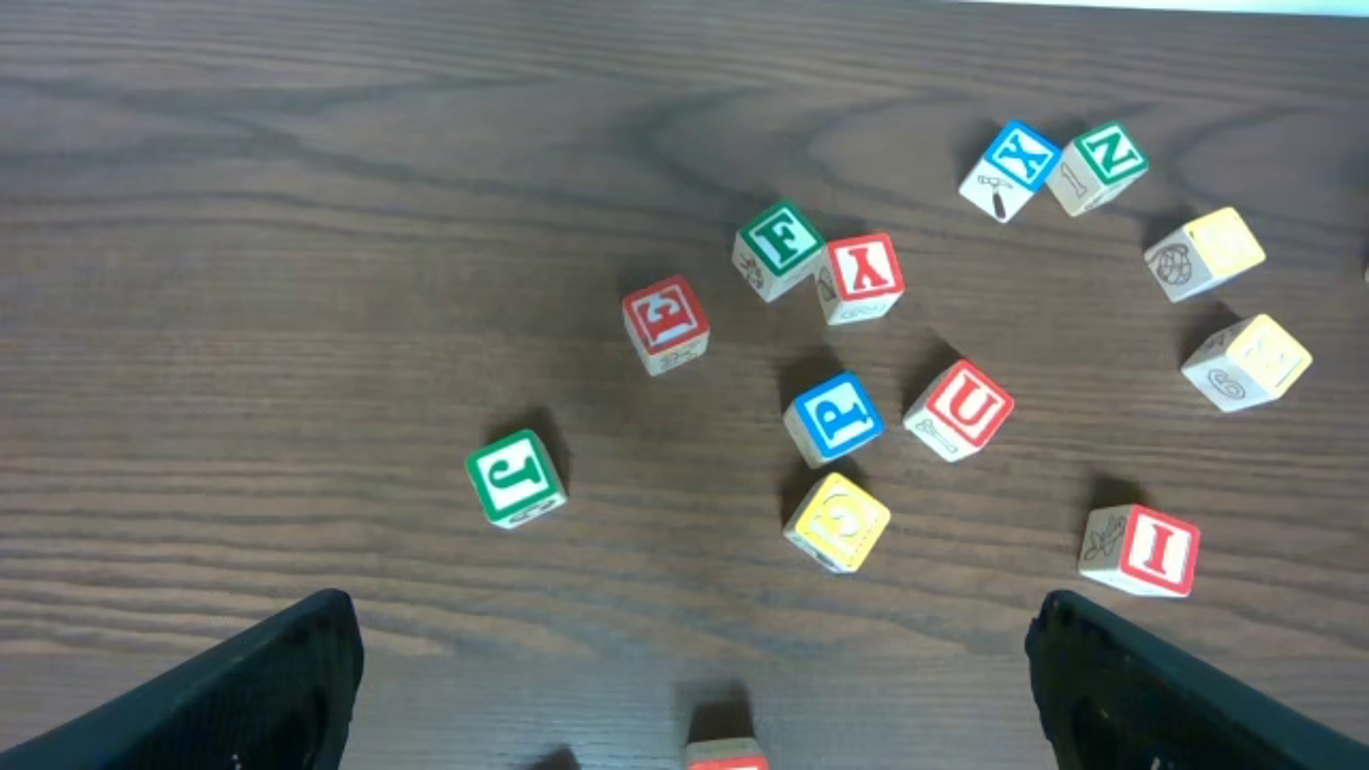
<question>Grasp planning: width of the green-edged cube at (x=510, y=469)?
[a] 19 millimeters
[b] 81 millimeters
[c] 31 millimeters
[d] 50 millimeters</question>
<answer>c</answer>
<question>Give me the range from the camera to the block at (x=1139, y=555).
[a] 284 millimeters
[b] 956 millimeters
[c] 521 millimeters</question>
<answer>a</answer>
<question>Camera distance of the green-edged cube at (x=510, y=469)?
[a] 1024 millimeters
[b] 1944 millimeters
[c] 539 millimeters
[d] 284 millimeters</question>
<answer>d</answer>
